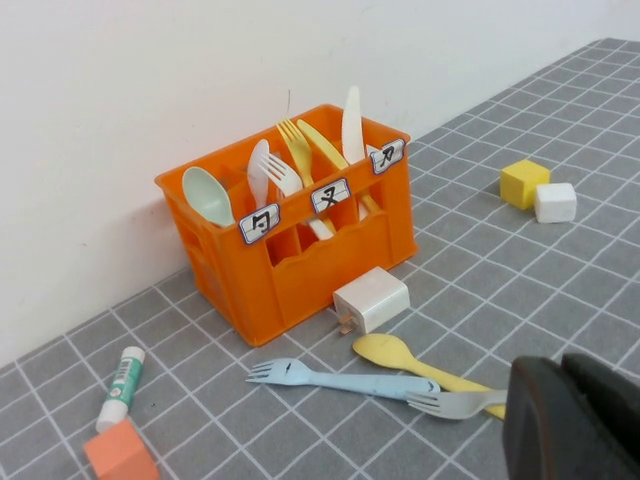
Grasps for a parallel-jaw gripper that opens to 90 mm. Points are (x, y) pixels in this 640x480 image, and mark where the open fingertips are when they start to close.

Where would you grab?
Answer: [[527, 207], [578, 199]]

